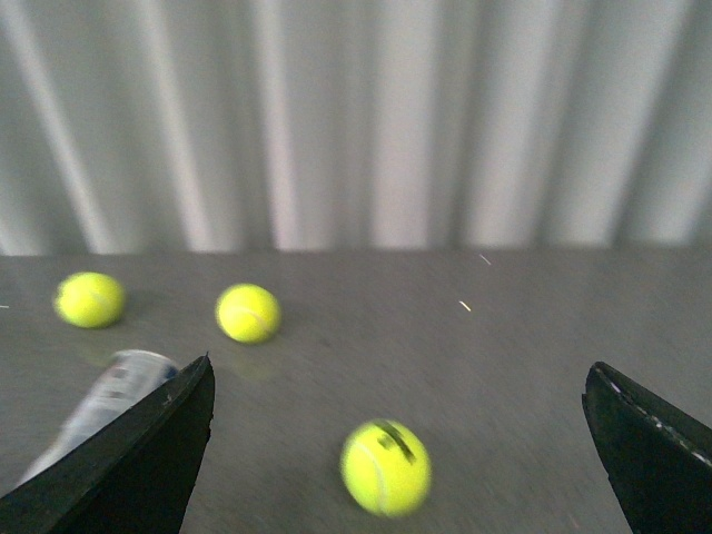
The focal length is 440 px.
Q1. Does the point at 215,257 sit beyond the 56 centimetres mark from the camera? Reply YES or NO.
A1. YES

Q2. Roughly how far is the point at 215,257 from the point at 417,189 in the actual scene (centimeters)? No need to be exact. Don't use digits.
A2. thirty-four centimetres

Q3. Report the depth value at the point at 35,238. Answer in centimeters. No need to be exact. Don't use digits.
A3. seventy centimetres

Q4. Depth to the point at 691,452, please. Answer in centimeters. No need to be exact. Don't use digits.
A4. seven centimetres

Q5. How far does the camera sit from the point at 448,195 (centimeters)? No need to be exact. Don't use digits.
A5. seventy centimetres

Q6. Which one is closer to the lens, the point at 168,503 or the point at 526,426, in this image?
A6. the point at 168,503

